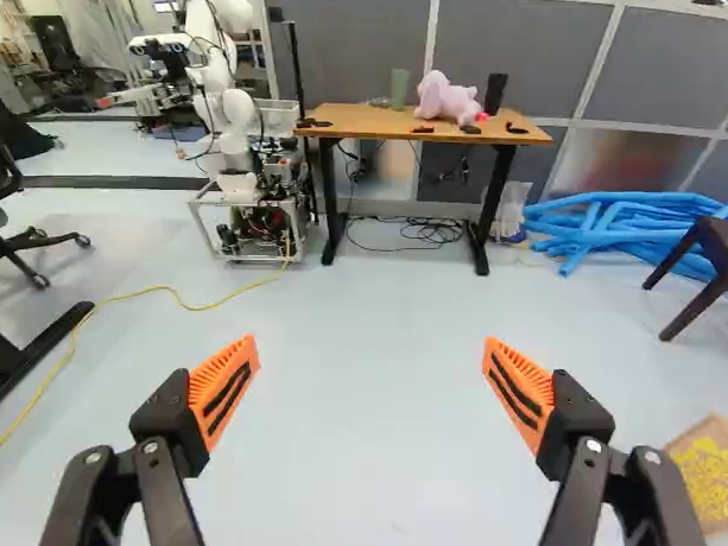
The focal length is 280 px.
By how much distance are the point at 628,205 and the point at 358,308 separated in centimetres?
176.1

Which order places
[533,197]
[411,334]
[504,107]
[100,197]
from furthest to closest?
[100,197]
[533,197]
[504,107]
[411,334]

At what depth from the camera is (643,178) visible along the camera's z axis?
1.71 meters

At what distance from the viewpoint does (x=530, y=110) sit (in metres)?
1.54

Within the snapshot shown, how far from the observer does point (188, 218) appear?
2.03 meters

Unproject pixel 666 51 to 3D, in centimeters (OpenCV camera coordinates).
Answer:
(145.8, -107.0, 130.5)

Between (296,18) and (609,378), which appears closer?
(609,378)

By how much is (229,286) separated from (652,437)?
184.1 cm

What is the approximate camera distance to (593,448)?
0.10 m

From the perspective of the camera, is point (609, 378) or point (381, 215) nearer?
point (609, 378)

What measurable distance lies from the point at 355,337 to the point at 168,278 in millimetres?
1090

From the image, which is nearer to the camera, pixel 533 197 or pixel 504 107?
pixel 504 107

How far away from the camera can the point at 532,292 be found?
144.7 centimetres

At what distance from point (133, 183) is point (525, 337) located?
3181 mm

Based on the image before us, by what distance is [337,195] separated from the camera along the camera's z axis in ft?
6.43

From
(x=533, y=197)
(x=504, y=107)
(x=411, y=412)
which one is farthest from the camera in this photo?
(x=533, y=197)

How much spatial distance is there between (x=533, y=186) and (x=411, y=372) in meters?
1.47

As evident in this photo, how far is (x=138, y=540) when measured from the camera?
2.304 ft

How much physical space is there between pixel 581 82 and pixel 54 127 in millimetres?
6288

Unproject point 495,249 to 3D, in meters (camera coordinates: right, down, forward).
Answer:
(0.810, -0.141, 1.740)

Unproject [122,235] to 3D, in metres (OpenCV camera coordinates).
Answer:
(-1.572, -0.243, 1.872)

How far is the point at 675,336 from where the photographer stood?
1.21m

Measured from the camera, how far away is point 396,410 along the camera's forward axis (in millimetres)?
990
